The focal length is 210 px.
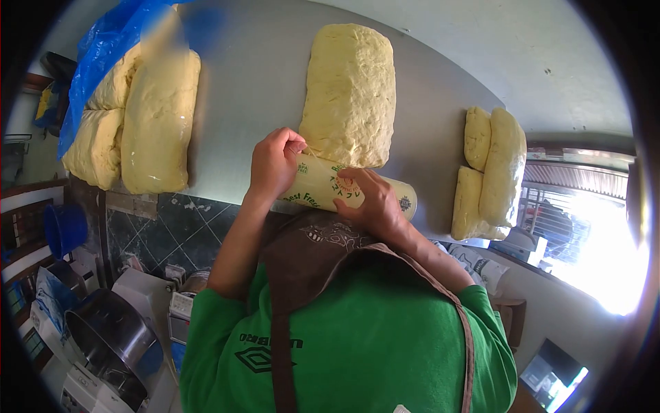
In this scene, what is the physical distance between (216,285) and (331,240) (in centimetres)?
21.2

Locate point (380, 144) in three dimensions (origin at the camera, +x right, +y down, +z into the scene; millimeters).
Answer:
(122, -133, 406)

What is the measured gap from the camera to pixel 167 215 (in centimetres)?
118.4

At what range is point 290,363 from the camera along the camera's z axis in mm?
149

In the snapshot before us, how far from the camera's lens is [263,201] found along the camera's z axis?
31.6 cm

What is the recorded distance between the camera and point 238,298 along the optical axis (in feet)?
1.028

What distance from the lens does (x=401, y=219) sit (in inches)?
12.91

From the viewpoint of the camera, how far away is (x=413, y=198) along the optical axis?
1.368 feet

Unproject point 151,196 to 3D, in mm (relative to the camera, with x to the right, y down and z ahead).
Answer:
(-1186, -91, 1127)

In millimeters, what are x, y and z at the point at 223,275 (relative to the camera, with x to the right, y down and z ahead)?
(-163, 109, 313)

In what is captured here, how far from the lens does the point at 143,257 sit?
1182mm

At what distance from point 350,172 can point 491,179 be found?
43.2cm

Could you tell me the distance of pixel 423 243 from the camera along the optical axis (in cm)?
32.8

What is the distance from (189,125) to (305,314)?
0.424 meters

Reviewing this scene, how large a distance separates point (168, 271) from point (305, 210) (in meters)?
1.345

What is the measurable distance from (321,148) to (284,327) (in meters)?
0.321

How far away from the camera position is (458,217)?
0.515 metres
